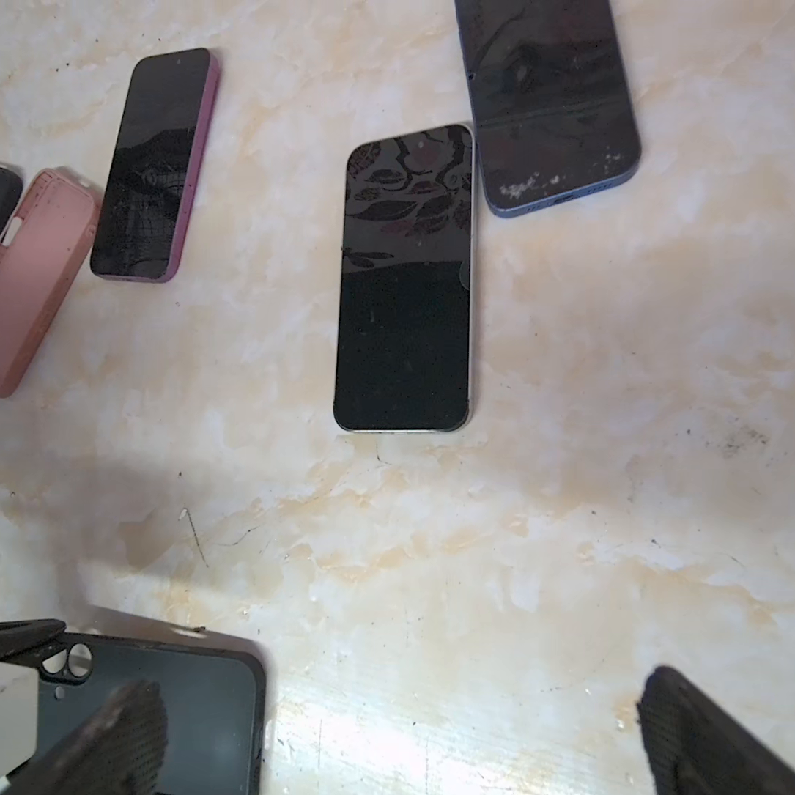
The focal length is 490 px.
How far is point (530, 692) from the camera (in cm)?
20.7
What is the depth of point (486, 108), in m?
0.25
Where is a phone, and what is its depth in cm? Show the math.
Position in the image: (154, 169)
Edge pixels: (130, 280), (179, 52)
Span in pixels = sqrt((179 - 130)^2 + (280 - 52)^2) = 233 px
True span ≈ 14.8 cm
Depth = focal length * true span / span in pixels = 490 * 14.8 / 233 = 31.1 cm
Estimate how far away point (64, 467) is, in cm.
31.7
